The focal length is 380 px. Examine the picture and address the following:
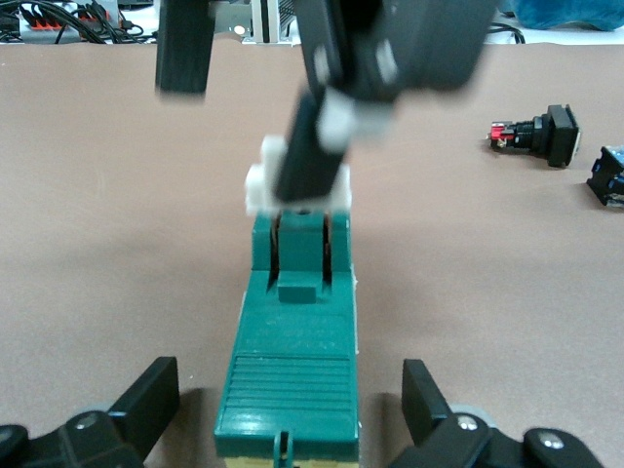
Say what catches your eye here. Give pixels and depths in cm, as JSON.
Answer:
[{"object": "load switch", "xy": [292, 341], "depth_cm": 13.0}]

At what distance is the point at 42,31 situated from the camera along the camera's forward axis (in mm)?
630

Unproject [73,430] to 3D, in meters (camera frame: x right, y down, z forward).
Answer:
(-0.065, 0.052, 0.102)

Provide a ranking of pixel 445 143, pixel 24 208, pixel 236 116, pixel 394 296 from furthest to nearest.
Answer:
pixel 236 116, pixel 445 143, pixel 24 208, pixel 394 296

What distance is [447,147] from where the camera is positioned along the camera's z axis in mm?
323

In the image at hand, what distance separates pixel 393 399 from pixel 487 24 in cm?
12.9

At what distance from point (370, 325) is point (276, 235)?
6.2cm

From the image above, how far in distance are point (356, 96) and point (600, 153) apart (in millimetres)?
311

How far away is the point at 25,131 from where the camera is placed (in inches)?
13.45

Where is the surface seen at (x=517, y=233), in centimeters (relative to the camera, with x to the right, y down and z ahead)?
(12.4, -0.3, 23.1)

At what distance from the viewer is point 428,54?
87 mm

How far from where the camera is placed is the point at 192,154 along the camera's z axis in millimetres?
309

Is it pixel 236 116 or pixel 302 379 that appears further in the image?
pixel 236 116

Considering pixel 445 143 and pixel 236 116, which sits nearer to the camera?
pixel 445 143

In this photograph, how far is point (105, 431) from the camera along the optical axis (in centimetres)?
10.1

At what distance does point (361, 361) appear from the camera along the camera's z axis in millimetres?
161

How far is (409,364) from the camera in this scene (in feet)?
0.469

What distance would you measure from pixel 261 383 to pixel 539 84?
19.97 inches
